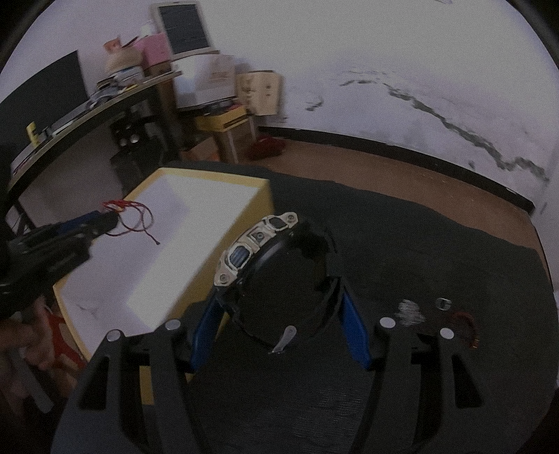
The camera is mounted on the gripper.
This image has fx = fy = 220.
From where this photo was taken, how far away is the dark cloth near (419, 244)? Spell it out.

thirty-one centimetres

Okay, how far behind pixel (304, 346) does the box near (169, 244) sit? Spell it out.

thirteen centimetres

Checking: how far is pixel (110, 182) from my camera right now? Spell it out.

one hundred six centimetres

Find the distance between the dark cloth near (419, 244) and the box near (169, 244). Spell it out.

forty-four centimetres

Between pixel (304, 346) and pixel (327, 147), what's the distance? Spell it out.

one hundred fifty-one centimetres

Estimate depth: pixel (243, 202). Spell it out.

thirty-two centimetres

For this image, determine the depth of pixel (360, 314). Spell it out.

eight centimetres

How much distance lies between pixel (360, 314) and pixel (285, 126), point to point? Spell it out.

one hundred seventy-three centimetres

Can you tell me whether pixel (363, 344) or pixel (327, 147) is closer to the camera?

pixel (363, 344)

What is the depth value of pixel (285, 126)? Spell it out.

one hundred fifty-nine centimetres

